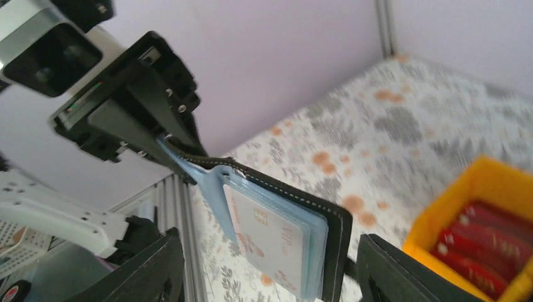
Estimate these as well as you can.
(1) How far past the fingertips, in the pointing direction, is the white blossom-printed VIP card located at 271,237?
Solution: 2.0 in forward.
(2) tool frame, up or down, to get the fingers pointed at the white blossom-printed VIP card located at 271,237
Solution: Down.
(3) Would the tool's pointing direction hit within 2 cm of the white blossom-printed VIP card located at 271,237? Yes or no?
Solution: no
